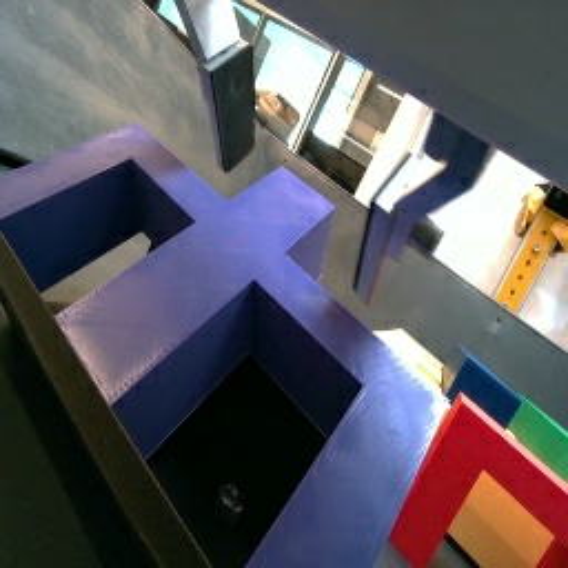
> Straight-line distance, the point at (x=120, y=183) to the point at (x=147, y=200)? [inches] Number only.
0.5
> What's the difference between how far the point at (x=435, y=378) is and how far the point at (x=27, y=422) is from the camera? [inches] Number only.
8.9
> From where the camera stands, is the point at (x=120, y=183) or the point at (x=336, y=218) closer?
point at (x=120, y=183)
> What's nearer the camera in this picture, the point at (x=118, y=236) or the point at (x=455, y=373)?
point at (x=118, y=236)
> What distance separates the point at (x=147, y=200) from the camera? [inches] Number only.
5.8
